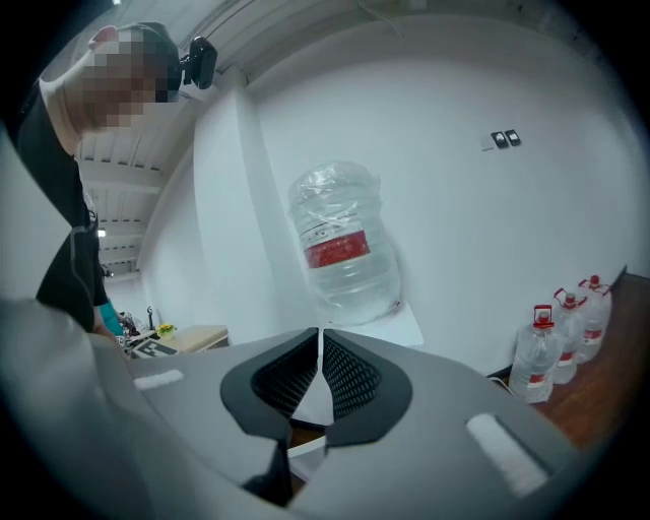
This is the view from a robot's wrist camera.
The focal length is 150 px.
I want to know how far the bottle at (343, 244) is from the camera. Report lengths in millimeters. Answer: About 373 millimetres
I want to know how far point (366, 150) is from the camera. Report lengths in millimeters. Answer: About 684 millimetres
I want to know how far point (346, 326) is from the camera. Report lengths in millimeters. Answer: About 433 millimetres
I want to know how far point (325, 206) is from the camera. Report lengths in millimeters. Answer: About 379 millimetres
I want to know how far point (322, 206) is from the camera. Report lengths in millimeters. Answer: About 382 millimetres
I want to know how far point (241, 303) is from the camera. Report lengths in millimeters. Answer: About 772 millimetres
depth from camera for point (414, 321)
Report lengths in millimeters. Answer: About 374 millimetres
